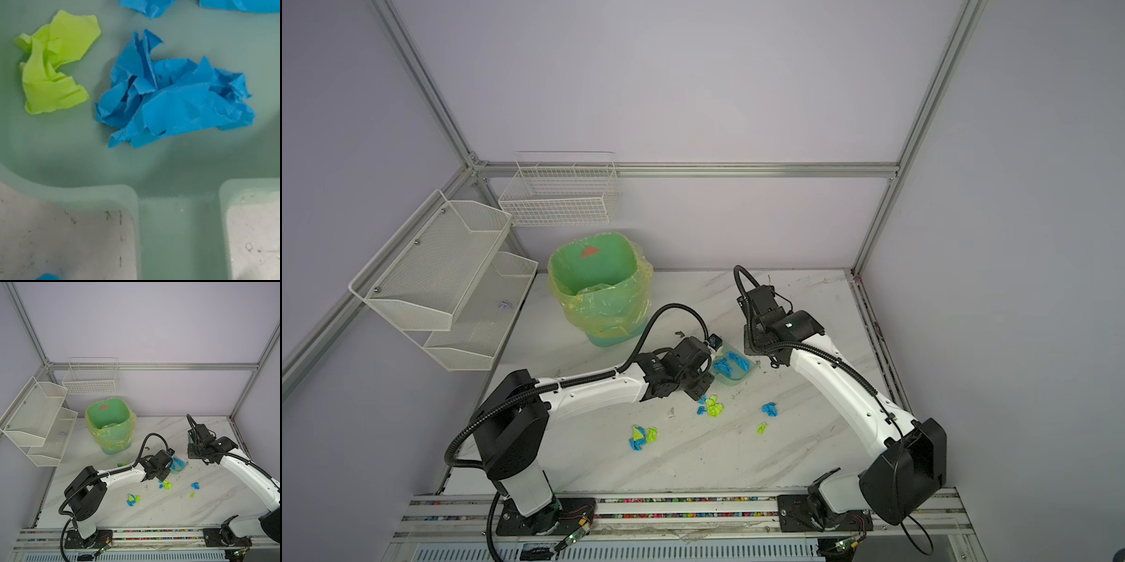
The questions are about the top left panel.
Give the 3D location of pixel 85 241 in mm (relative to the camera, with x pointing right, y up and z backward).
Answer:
(-24, -43, -174)

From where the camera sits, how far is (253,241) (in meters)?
0.168

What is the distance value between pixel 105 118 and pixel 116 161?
0.017m

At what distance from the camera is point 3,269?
176 mm

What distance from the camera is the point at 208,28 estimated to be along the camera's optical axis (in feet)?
0.567

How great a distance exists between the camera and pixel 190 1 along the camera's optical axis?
0.177 meters

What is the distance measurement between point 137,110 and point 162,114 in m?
0.010

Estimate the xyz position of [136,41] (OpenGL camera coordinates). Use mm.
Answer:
(-2, 39, -165)

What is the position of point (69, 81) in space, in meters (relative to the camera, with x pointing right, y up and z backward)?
(-0.029, 0.022, -0.161)

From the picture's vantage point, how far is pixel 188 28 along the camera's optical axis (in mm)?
173

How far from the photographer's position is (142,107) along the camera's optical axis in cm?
14.8

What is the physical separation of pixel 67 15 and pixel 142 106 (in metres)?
0.056

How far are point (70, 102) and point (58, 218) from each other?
0.051 meters

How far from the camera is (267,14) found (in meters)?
0.173

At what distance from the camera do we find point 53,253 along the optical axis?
0.573ft

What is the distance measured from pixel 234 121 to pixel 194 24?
0.160ft

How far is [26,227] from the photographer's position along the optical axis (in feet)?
0.582
